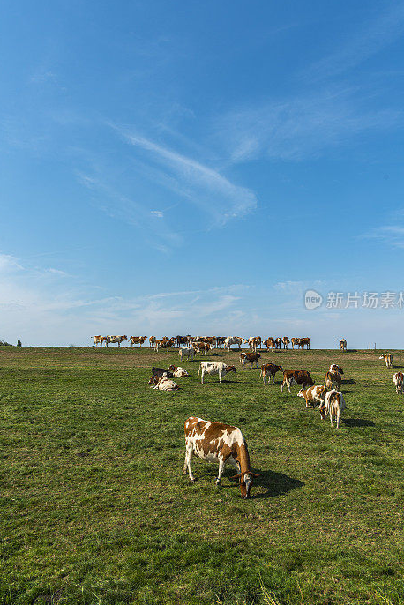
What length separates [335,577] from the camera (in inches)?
287

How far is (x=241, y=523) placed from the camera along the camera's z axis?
30.8 ft

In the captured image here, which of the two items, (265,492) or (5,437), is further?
(5,437)

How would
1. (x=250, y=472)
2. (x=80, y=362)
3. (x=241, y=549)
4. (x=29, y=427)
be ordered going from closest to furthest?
(x=241, y=549) → (x=250, y=472) → (x=29, y=427) → (x=80, y=362)

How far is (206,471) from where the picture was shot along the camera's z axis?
1289cm

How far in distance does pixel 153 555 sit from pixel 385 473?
848 centimetres

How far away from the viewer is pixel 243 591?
6844 mm

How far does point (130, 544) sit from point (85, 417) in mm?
11836

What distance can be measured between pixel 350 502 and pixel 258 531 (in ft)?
10.7

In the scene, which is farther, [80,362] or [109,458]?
[80,362]

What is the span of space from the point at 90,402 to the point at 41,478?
10.3 metres

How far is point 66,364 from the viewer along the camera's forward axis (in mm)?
40940

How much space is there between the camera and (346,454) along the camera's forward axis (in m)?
14.3

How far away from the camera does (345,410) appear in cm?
2120

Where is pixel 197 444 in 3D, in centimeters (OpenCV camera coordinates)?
(-15, 468, 1207)

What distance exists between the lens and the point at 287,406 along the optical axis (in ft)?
72.2

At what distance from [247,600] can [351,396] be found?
20477mm

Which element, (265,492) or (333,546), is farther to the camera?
(265,492)

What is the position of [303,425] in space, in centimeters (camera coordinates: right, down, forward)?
(497, 613, 1806)

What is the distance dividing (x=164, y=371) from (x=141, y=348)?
26.7 meters

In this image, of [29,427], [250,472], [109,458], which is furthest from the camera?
[29,427]

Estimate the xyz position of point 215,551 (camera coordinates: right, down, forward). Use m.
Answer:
(0.30, 5.54, 8.17)

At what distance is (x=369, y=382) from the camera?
30.9m
